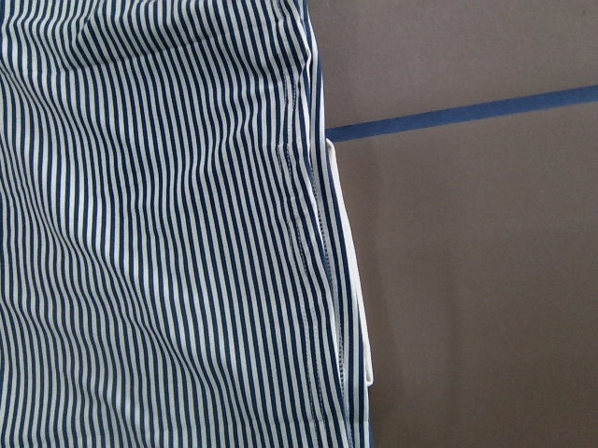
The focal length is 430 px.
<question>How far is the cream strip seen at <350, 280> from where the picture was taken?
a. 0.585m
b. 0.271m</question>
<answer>b. 0.271m</answer>
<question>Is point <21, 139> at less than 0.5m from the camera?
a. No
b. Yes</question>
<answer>b. Yes</answer>
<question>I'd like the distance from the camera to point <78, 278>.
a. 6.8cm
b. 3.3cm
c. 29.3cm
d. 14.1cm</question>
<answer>c. 29.3cm</answer>
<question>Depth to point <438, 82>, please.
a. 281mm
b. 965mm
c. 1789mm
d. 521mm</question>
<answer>a. 281mm</answer>
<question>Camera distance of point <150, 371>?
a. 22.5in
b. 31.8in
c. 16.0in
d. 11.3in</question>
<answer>d. 11.3in</answer>
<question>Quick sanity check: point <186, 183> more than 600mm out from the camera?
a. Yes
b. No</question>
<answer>b. No</answer>
